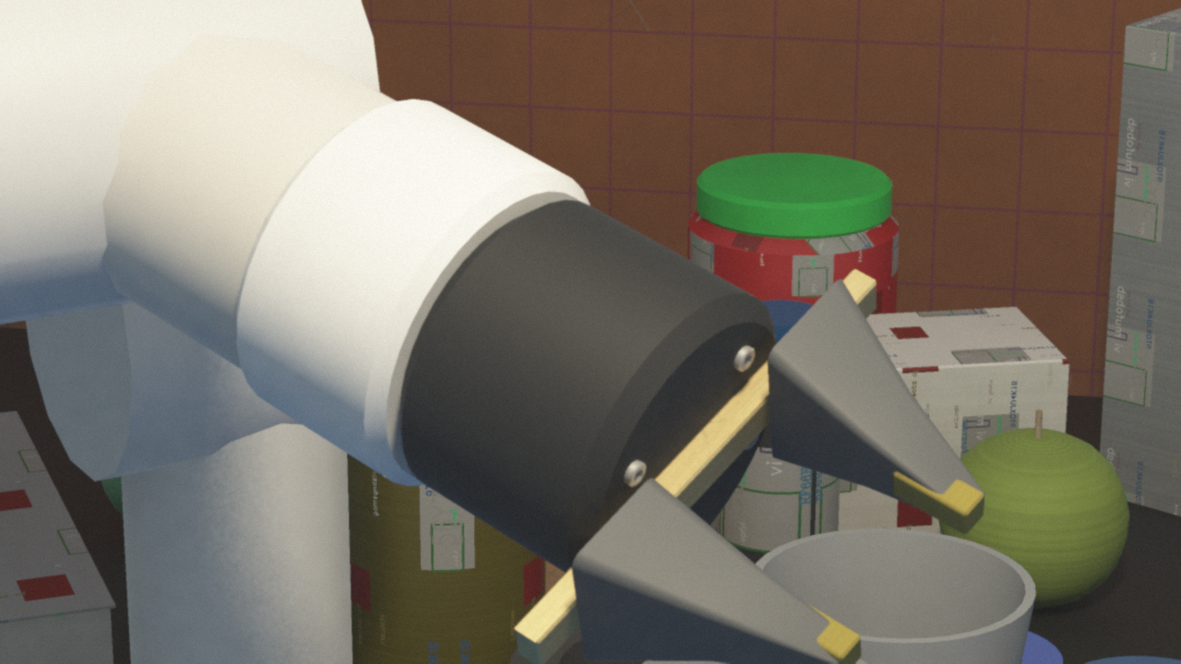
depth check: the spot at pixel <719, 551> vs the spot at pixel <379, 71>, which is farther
The spot at pixel <379, 71>.
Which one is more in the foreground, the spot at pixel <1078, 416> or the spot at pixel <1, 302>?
The spot at pixel <1, 302>.
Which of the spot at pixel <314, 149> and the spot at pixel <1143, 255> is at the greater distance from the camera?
The spot at pixel <1143, 255>.
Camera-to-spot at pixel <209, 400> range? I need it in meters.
About 0.790 m.
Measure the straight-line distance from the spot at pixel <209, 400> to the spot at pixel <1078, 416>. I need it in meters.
About 0.576 m.
